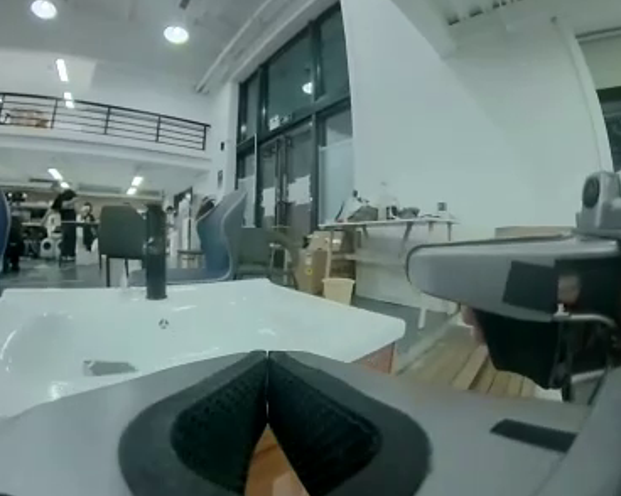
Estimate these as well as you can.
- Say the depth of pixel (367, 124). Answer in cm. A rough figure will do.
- 273 cm
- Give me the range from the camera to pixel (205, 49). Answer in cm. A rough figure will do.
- 456 cm
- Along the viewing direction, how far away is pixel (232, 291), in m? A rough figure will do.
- 0.57 m
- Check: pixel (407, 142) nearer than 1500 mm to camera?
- No
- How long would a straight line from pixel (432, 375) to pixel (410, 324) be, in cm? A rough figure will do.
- 62 cm
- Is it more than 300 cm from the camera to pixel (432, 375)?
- No
